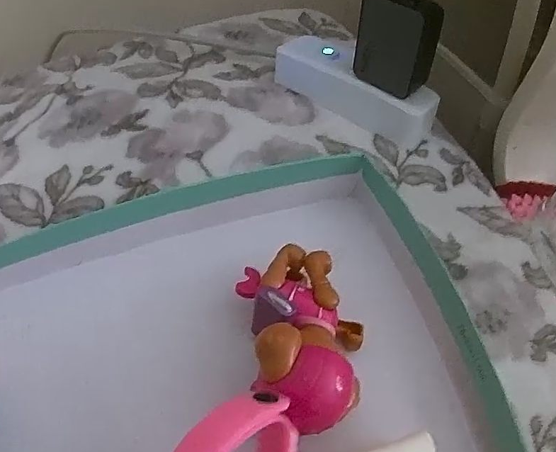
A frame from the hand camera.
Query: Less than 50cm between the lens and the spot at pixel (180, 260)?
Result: Yes.
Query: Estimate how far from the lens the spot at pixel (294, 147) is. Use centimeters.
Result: 27.6cm.
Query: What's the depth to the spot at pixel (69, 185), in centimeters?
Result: 25.0cm.
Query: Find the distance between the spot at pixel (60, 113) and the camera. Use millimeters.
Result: 303mm.
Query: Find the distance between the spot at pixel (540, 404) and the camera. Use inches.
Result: 7.1in.
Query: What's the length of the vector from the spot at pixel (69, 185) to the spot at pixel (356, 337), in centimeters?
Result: 19.0cm.
